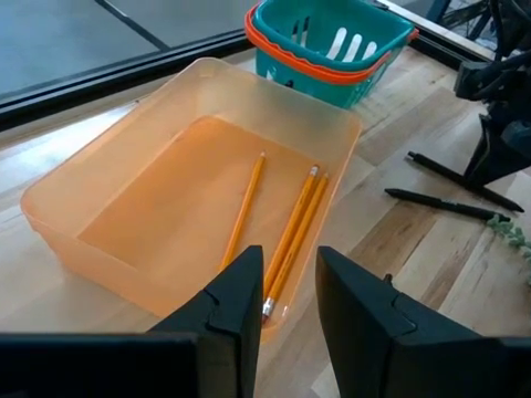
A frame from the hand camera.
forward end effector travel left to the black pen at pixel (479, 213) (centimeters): 27.1
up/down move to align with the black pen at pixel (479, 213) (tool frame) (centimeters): down by 9.2
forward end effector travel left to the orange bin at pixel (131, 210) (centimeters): 19.8
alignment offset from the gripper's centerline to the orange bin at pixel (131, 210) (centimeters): left by 12.7 / down by 6.0
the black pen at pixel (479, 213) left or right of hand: right
